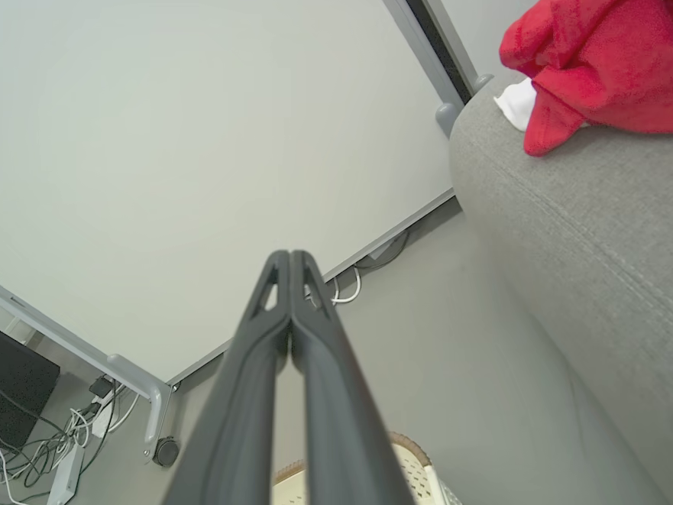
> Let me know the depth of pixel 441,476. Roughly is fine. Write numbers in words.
fifty-three centimetres
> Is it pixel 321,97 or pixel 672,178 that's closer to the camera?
pixel 672,178
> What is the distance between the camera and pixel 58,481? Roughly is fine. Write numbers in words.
one hundred eight centimetres
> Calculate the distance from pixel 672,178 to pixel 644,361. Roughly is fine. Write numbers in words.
ten centimetres
